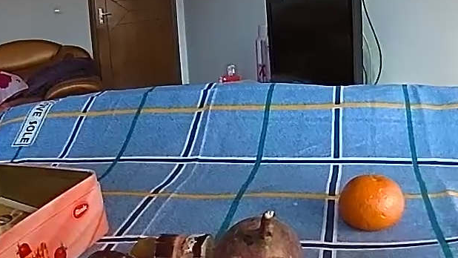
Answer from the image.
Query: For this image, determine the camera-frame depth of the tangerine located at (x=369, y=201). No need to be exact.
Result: roughly 312 mm
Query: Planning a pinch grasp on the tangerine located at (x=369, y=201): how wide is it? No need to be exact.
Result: roughly 48 mm
